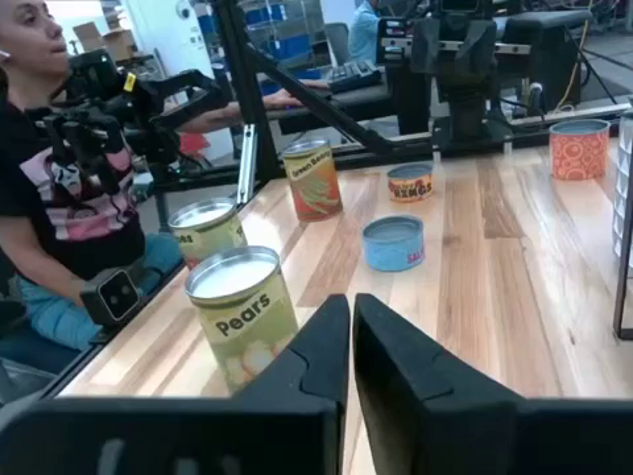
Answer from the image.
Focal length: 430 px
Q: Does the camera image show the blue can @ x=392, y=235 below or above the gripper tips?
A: Above
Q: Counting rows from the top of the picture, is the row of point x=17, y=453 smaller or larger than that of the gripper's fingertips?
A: Larger
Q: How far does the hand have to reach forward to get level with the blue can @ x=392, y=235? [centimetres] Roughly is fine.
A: 32 cm
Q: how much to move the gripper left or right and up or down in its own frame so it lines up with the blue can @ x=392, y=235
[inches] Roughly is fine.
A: Right by 3 in, down by 4 in
